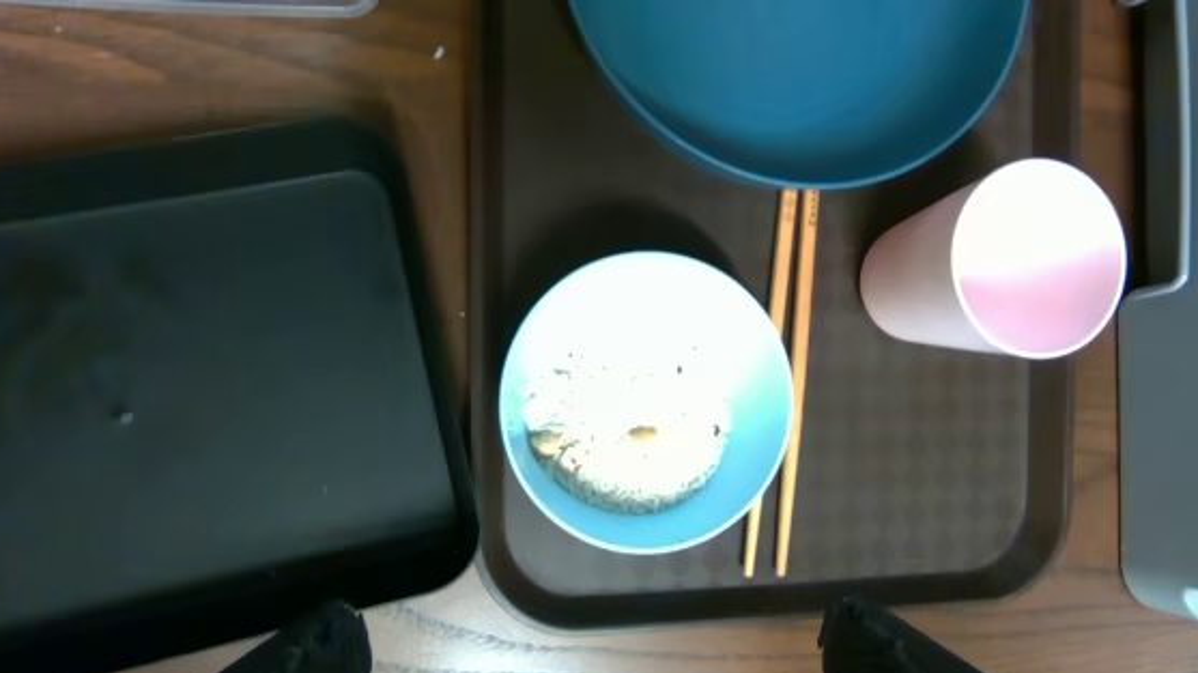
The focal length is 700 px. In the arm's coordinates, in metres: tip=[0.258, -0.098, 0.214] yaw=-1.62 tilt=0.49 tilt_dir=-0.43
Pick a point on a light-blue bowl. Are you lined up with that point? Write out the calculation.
Light-blue bowl: pixel (644, 304)
Going straight down, the gripper lands at: (488, 461)
Error right in the picture ≈ 0.064 m
Error up in the picture ≈ 0.069 m
Picture right, in the arm's axes = (cos(yaw), sin(yaw)) = (cos(-1.62), sin(-1.62)) = (-0.049, -0.999)
Picture up, in the arm's axes = (-sin(yaw), cos(yaw)) = (0.999, -0.049)
Move = error right * picture right + error up * picture up = 0.064 * (-0.049, -0.999) + 0.069 * (0.999, -0.049) = (0.066, -0.067) m
Goal = tip + move = (0.258, -0.098) + (0.066, -0.067) = (0.324, -0.165) m
Distance to move = sqrt(0.066^2 + (-0.067)^2) = 0.094 m
Lined up (within 0.02 m)? 0.094 >= 0.02, so no
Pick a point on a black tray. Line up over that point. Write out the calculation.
Black tray: pixel (186, 471)
Going straight down, the gripper lands at: (488, 461)
Error right in the picture ≈ -0.127 m
Error up in the picture ≈ -0.005 m
Picture right, in the arm's axes = (cos(yaw), sin(yaw)) = (cos(-1.62), sin(-1.62)) = (-0.049, -0.999)
Picture up, in the arm's axes = (-sin(yaw), cos(yaw)) = (0.999, -0.049)
Move = error right * picture right + error up * picture up = -0.127 * (-0.049, -0.999) + (-0.005) * (0.999, -0.049) = (0.001, 0.127) m
Goal = tip + move = (0.258, -0.098) + (0.001, 0.127) = (0.259, 0.029) m
Distance to move = sqrt(0.001^2 + 0.127^2) = 0.127 m
Lined up before moving (within 0.02 m)? 0.127 >= 0.02, so no
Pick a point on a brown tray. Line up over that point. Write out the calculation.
Brown tray: pixel (932, 502)
Going straight down, the gripper lands at: (488, 461)
Error right in the picture ≈ 0.225 m
Error up in the picture ≈ -0.023 m
Picture right, in the arm's axes = (cos(yaw), sin(yaw)) = (cos(-1.62), sin(-1.62)) = (-0.049, -0.999)
Picture up, in the arm's axes = (-sin(yaw), cos(yaw)) = (0.999, -0.049)
Move = error right * picture right + error up * picture up = 0.225 * (-0.049, -0.999) + (-0.023) * (0.999, -0.049) = (-0.034, -0.224) m
Goal = tip + move = (0.258, -0.098) + (-0.034, -0.224) = (0.224, -0.322) m
Distance to move = sqrt((-0.034)^2 + (-0.224)^2) = 0.227 m
Lined up before moving (within 0.02 m)? 0.227 >= 0.02, so no
